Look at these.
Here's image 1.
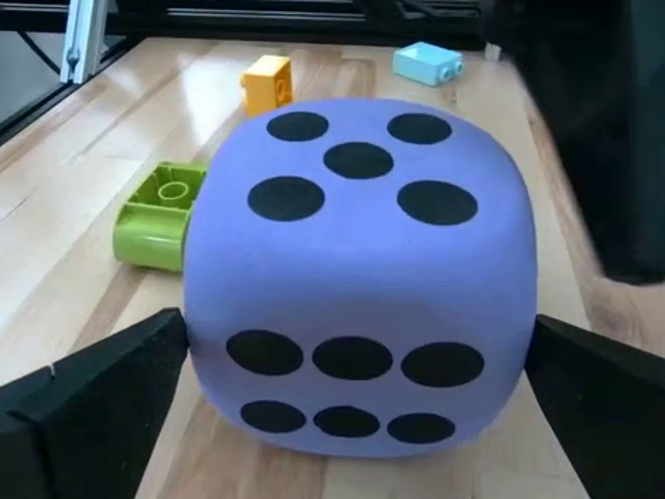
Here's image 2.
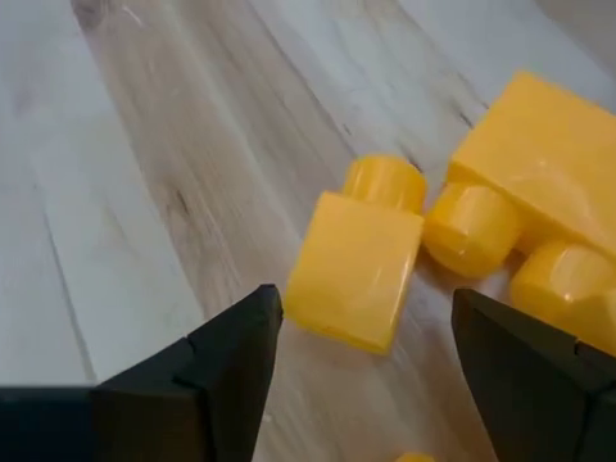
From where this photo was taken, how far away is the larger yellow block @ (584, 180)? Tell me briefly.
Approximately 11.5 cm.
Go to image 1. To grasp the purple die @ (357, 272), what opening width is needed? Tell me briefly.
Approximately 7.5 cm.
